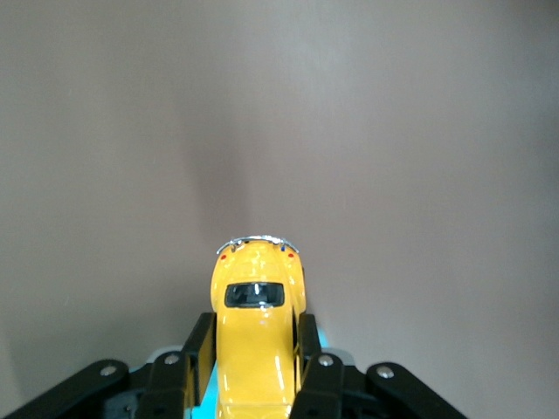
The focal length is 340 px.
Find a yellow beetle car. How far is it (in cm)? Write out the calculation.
Location: (258, 301)
Opposite edges: (217, 327), (296, 327)
Apparent span = 296 - 217 = 79 px
Physical span ≈ 3.4 cm
Distance from the camera = focal length * physical span / apparent span = 340 * 3.4 / 79 = 14.6 cm
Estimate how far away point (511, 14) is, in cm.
33.5
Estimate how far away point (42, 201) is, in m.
0.356
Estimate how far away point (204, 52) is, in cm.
34.6
